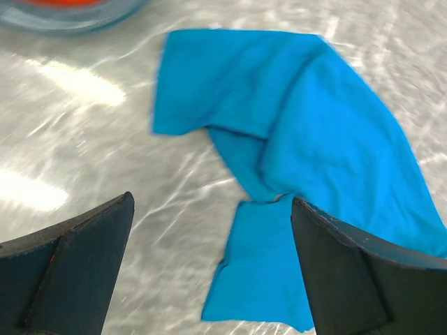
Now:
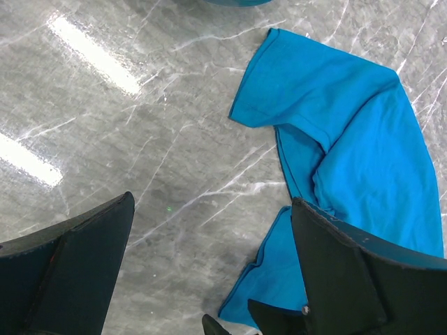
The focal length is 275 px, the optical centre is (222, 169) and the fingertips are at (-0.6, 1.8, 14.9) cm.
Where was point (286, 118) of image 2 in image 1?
[210, 118]
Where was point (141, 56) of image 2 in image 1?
[37, 103]
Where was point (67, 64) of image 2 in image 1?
out of view
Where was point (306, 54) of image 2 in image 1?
[215, 46]
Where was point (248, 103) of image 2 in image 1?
[169, 113]
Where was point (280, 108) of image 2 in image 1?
[203, 109]
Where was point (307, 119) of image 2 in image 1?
[233, 113]
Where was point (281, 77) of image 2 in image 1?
[195, 77]
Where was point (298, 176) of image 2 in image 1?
[244, 168]
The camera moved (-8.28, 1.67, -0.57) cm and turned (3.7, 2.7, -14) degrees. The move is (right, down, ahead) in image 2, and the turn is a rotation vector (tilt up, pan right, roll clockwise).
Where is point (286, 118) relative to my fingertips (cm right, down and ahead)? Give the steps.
Match in image 1: (210, 118)
Lens distortion: small
Corrected for the turn = (210, 118) rotated by (-3.7, -2.7, 14) degrees = (208, 133)
Shift in x = 208 − 286 = -78 px
Pixels from centre = 208 − 222 = -14 px
Depth = (focal length × move right − pixels from centre × move ahead) ÷ shift = (275 × (-8.28) − (-14) × (-0.57)) ÷ (-78) = (-2277 − 7.98) ÷ (-78) = -2284.98 ÷ (-78) = 29.3 cm
Right of the camera = (x − centre x) × depth ÷ focal length = (286 − 222) × 29.3 ÷ 275 = 6.8 cm
Down from the camera = (y − centre y) × depth ÷ focal length = (118 − 169) × 29.3 ÷ 275 = -5.4 cm
From the fingertips = (right, down, depth) − fingertips = (6.8, -5.4, 29.3) − (-0.6, 1.8, 14.9) = (7.4, -7.2, 14.4) cm
Between the fingers? no
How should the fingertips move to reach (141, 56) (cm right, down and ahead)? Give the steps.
Match in image 1: (37, 103)
Lens distortion: small
Corrected for the turn = (37, 103) rotated by (-3.7, -2.7, 14) degrees = (41, 75)
Shift in x = 41 − 141 = -100 px
Pixels from centre = 41 − 222 = -181 px
Depth = (focal length × move right − pixels from centre × move ahead) ÷ shift = (275 × (-8.28) − (-181) × (-0.57)) ÷ (-100) = (-2277 − 103.17) ÷ (-100) = -2380.17 ÷ (-100) = 23.8 cm
Right of the camera = (x − centre x) × depth ÷ focal length = (141 − 222) × 23.8 ÷ 275 = -7.0 cm
Down from the camera = (y − centre y) × depth ÷ focal length = (56 − 169) × 23.8 ÷ 275 = -9.8 cm
From the fingertips = (right, down, depth) − fingertips = (-7.0, -9.8, 23.8) − (-0.6, 1.8, 14.9) = (-6.4, -11.6, 8.9) cm
Between the fingers? no
